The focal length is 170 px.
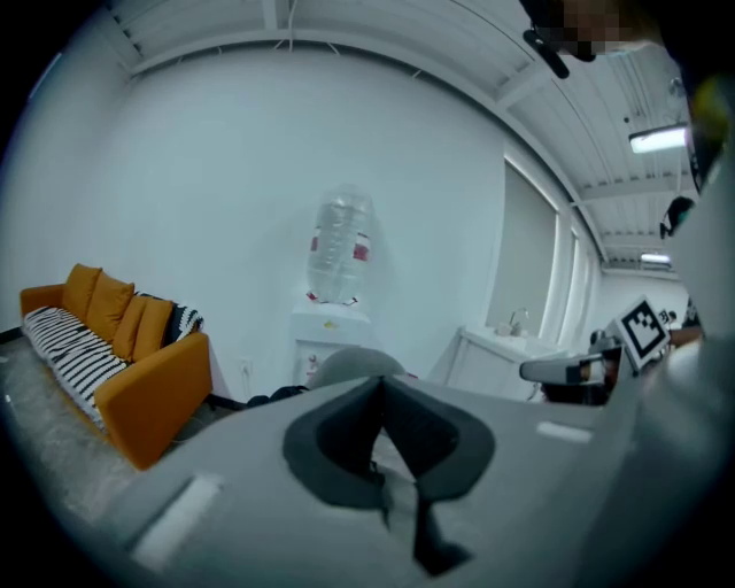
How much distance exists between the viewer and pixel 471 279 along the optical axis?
109.3 centimetres

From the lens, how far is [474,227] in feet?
3.463

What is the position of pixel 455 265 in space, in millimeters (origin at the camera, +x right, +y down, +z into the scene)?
(528, -172, 1044)

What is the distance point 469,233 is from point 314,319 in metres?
1.086

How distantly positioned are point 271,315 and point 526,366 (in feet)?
3.083

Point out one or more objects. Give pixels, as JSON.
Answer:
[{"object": "water dispenser", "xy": [339, 248]}]

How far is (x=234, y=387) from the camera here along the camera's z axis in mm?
771

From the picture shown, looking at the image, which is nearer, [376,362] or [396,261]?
[376,362]

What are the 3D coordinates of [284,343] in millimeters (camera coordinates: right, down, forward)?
(-457, 265, 819)

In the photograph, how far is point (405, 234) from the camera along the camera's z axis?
0.936 meters

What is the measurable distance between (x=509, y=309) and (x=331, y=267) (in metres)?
1.484

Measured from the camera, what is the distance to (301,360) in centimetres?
59.5

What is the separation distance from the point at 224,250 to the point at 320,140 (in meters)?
0.773

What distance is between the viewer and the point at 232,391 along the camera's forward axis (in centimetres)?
76.8

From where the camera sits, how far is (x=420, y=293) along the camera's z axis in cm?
100.2

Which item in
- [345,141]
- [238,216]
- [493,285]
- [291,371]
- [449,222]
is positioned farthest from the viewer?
[493,285]

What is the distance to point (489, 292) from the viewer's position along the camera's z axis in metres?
1.157

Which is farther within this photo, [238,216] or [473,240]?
[473,240]
